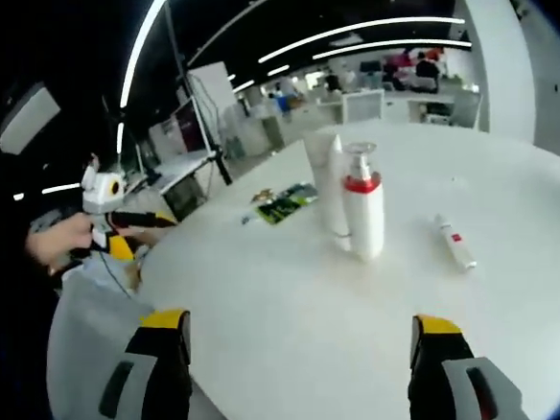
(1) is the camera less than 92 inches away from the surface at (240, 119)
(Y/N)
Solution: N.
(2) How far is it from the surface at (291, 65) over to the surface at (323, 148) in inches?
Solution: About 191.0 inches.
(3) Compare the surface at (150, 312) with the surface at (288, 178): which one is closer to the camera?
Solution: Looks like the surface at (150, 312).
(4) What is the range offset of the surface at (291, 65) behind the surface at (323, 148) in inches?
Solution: Depth difference is 141.3 inches.
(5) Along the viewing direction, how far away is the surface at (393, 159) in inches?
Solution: Depth: 20.1 inches.
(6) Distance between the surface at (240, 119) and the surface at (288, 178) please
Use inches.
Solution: It comes to 139.2 inches.
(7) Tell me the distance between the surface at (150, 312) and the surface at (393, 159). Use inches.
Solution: Looks like 28.5 inches.
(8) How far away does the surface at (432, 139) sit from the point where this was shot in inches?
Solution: It's about 22.2 inches away.
